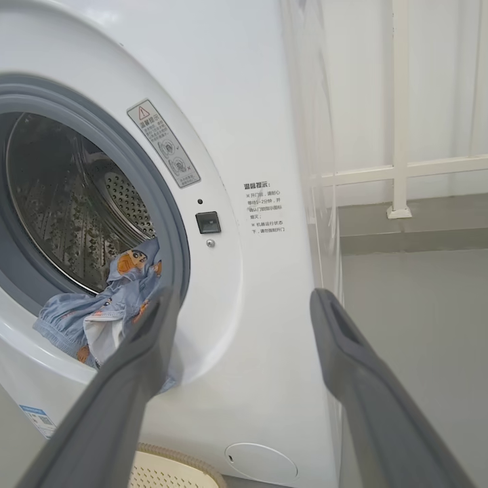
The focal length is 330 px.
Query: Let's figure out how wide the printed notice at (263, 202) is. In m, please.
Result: About 0.030 metres.
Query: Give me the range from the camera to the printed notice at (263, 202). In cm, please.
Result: About 27.7 centimetres.
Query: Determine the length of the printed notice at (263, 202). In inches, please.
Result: About 1.8 inches.
